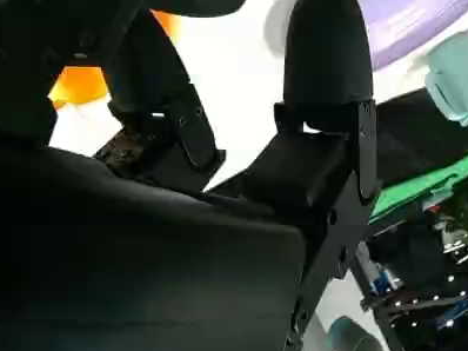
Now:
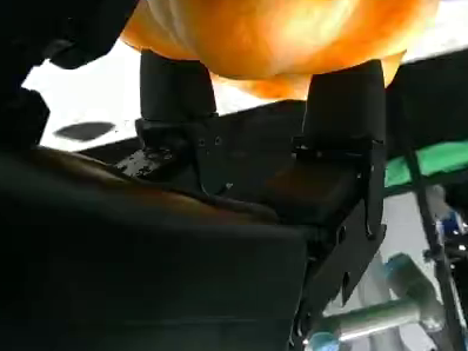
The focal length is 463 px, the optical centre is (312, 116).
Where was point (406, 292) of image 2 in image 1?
out of view
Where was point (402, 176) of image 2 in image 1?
hidden
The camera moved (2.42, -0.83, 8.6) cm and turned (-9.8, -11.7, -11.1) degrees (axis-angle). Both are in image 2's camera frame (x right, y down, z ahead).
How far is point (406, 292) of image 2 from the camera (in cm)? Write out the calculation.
Same point in image 1: out of view, so can't triangulate
Depth by eye ≈ 132.1 cm
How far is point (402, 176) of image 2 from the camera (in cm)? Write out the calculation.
Same point in image 1: hidden, so can't triangulate
Depth by eye ≈ 89.4 cm
